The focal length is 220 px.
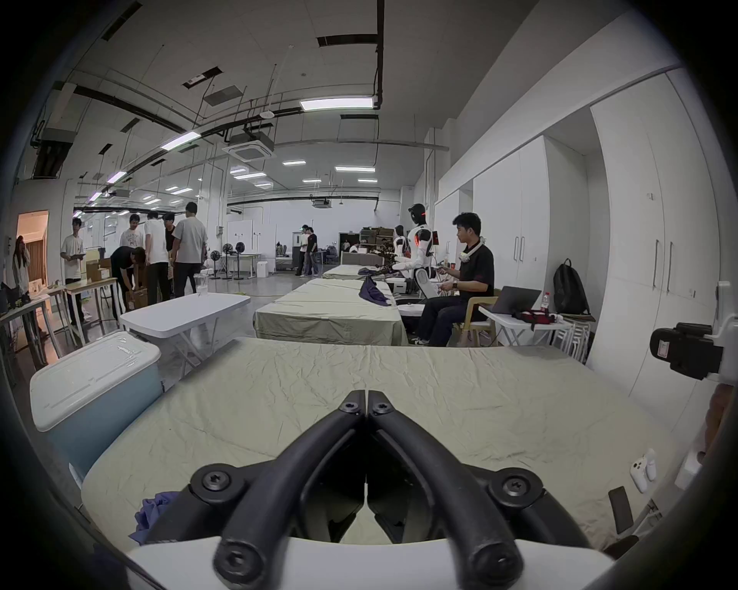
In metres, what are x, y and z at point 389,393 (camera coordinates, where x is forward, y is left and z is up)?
(0.729, -0.073, -0.348)

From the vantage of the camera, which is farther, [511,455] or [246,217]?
[246,217]

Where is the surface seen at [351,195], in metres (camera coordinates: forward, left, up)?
(7.501, 0.632, 3.723)

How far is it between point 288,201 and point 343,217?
2125 mm

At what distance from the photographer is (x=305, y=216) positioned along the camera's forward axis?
7337 mm

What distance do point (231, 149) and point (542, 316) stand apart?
5884 mm

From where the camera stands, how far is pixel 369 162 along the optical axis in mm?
6835

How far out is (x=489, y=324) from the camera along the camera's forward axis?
5.403 ft

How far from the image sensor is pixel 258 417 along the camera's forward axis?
0.54 meters

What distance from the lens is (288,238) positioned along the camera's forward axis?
7.38 metres

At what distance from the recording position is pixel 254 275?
6.37m

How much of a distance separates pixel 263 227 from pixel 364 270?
444.3 cm

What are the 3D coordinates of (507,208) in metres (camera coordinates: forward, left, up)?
(2.134, -1.656, 1.054)

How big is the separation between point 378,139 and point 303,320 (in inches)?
267.61

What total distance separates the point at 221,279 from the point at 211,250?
156.8cm

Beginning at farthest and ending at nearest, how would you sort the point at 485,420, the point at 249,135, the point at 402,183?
the point at 402,183 > the point at 249,135 > the point at 485,420

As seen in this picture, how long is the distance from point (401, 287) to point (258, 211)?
6.08m

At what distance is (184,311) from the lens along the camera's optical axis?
72.7 cm

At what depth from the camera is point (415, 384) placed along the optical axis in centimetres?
78.9

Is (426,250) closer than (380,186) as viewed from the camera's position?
Yes

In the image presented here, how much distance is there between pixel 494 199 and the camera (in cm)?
244.2

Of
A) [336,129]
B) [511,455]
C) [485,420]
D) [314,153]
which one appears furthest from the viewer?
[314,153]

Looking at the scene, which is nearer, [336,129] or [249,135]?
[249,135]
